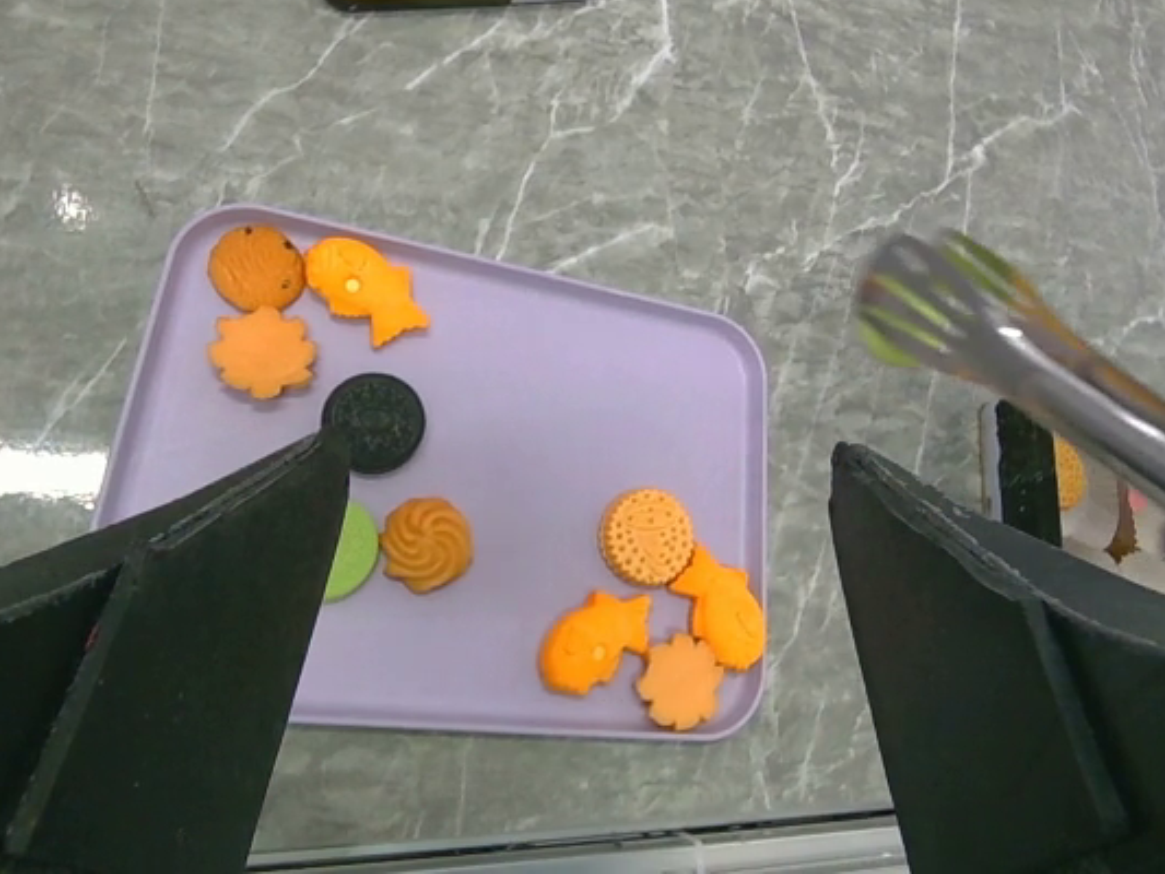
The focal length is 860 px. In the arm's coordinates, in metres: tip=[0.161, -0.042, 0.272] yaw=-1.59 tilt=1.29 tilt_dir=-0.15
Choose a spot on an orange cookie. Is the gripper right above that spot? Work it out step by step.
Orange cookie: at (256, 263)
Spot straight below the gripper: (361, 598)
Gap right in the picture ~ -0.066 m
Gap up in the picture ~ 0.144 m
Picture right, in the arm's axes = (cos(yaw), sin(yaw)) = (cos(-1.59), sin(-1.59)) = (-0.019, -1.000)
Picture up, in the arm's axes = (-sin(yaw), cos(yaw)) = (1.000, -0.019)
Move = gap right * picture right + gap up * picture up = -0.066 * (-0.019, -1.000) + 0.144 * (1.000, -0.019) = (0.145, 0.063) m
Target = tip + move = (0.161, -0.042) + (0.145, 0.063) = (0.306, 0.021) m
Distance to move = sqrt(0.145**2 + 0.063**2) = 0.158 m
Lined up (within 0.02 m)? 0.158 >= 0.02, so no
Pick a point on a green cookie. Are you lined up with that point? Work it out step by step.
Green cookie: at (357, 547)
Spot straight below the gripper: (361, 598)
Gap right in the picture ~ -0.005 m
Gap up in the picture ~ 0.020 m
Picture right, in the arm's axes = (cos(yaw), sin(yaw)) = (cos(-1.59), sin(-1.59)) = (-0.019, -1.000)
Picture up, in the arm's axes = (-sin(yaw), cos(yaw)) = (1.000, -0.019)
Move = gap right * picture right + gap up * picture up = -0.005 * (-0.019, -1.000) + 0.020 * (1.000, -0.019) = (0.020, 0.005) m
Target = tip + move = (0.161, -0.042) + (0.020, 0.005) = (0.181, -0.037) m
Distance to move = sqrt(0.020**2 + 0.005**2) = 0.021 m
Lined up (within 0.02 m)? 0.021 >= 0.02, so no
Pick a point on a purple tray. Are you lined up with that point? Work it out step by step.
Purple tray: at (571, 394)
Spot straight below the gripper: (361, 598)
Gap right in the picture ~ 0.092 m
Gap up in the picture ~ 0.107 m
Picture right, in the arm's axes = (cos(yaw), sin(yaw)) = (cos(-1.59), sin(-1.59)) = (-0.019, -1.000)
Picture up, in the arm's axes = (-sin(yaw), cos(yaw)) = (1.000, -0.019)
Move = gap right * picture right + gap up * picture up = 0.092 * (-0.019, -1.000) + 0.107 * (1.000, -0.019) = (0.105, -0.094) m
Target = tip + move = (0.161, -0.042) + (0.105, -0.094) = (0.266, -0.136) m
Distance to move = sqrt(0.105**2 + (-0.094)**2) = 0.141 m
Lined up (within 0.02 m)? 0.141 >= 0.02, so no
